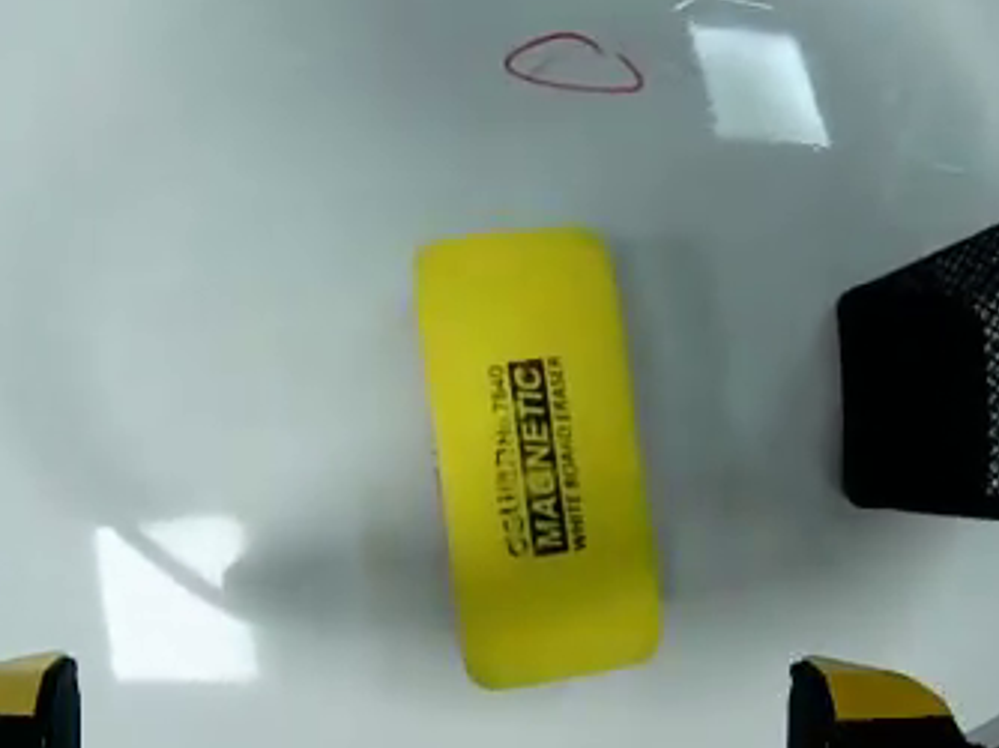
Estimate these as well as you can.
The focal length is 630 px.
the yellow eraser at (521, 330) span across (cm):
5
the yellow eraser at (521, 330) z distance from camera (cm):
15
